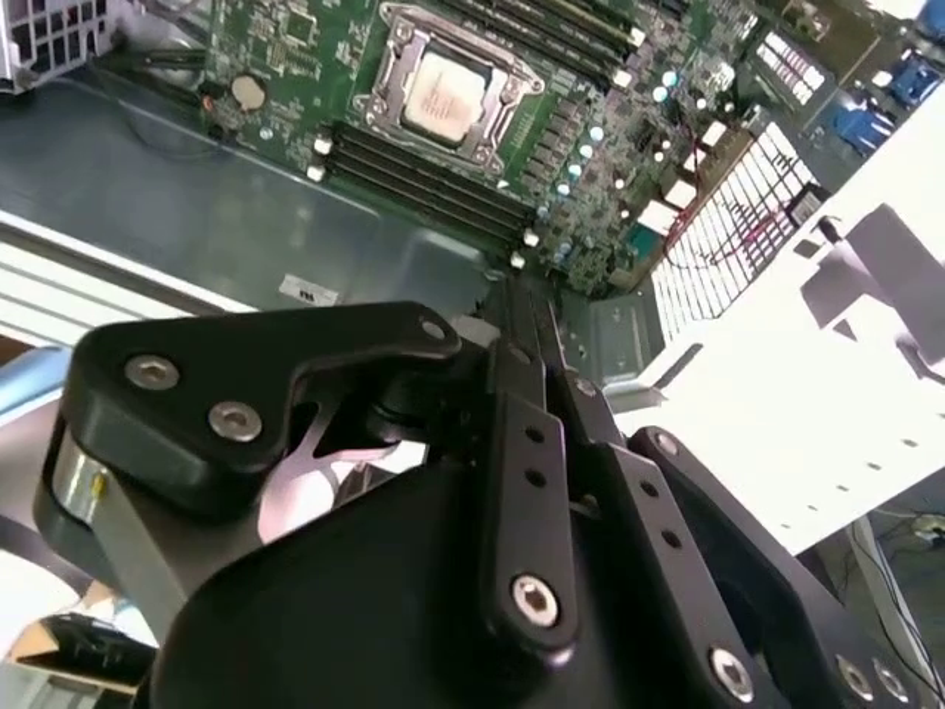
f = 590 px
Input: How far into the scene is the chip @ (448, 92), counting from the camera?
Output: ~34.8 cm.
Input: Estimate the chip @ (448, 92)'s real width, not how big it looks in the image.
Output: ~4.5 cm.
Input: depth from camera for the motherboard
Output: ~36.4 cm.
